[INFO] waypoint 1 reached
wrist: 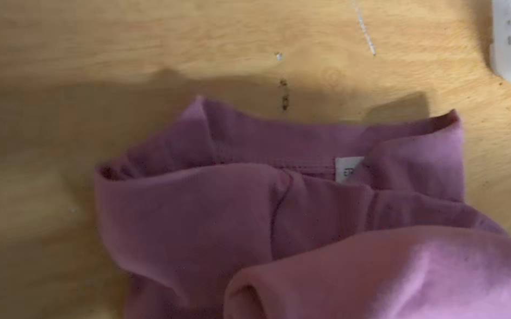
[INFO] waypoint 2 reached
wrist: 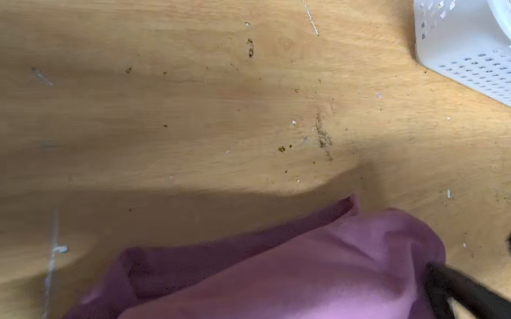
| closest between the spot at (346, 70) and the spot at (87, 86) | the spot at (87, 86) |
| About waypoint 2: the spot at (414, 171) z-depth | 305 mm |
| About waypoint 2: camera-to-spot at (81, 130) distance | 201 mm |
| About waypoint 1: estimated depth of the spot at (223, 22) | 159 mm |
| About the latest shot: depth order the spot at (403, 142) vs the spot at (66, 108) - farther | the spot at (403, 142) |
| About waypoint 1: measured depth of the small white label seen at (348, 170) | 176 mm |
